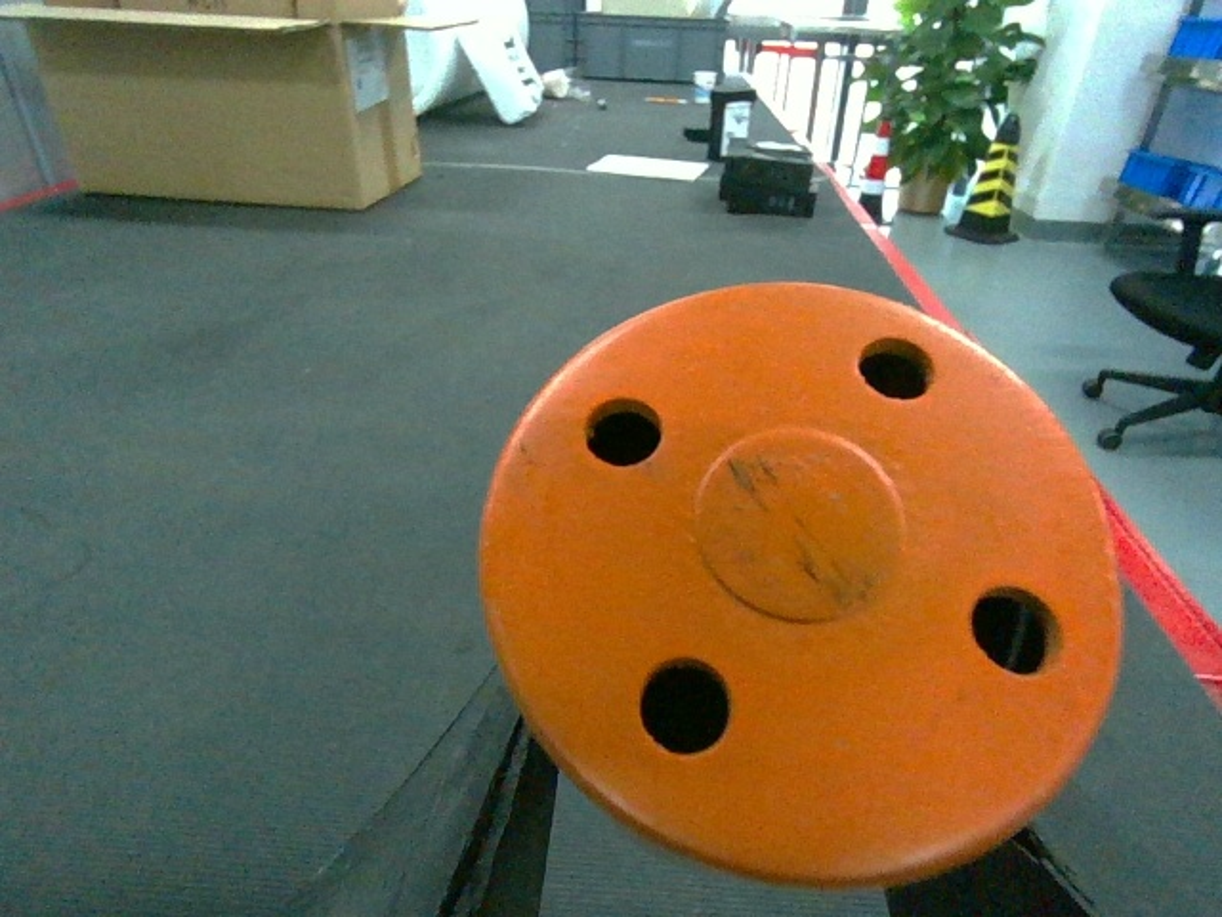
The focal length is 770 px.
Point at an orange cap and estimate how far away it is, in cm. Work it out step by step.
Position in the image: (802, 575)
Edges: (800, 285), (800, 881)
Size in pixels = 881 - 285 = 596 px
True size ~ 5.5 cm
Distance = focal length * true size / size in pixels = 770 * 5.5 / 596 = 7.1 cm
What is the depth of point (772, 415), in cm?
6.8
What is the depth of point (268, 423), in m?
0.61
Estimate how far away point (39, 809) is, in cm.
32.8
